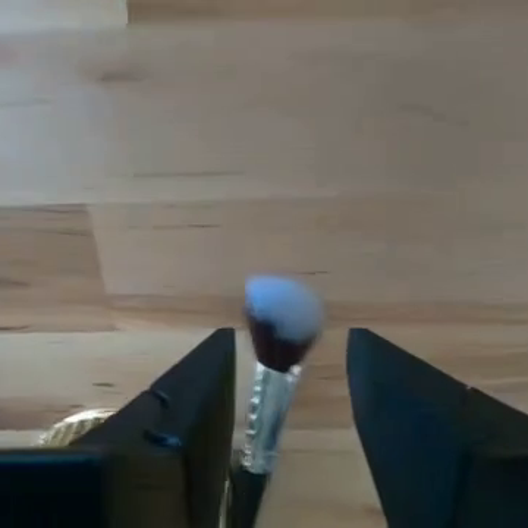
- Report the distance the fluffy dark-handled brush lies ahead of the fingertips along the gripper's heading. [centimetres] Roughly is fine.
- 4 cm.
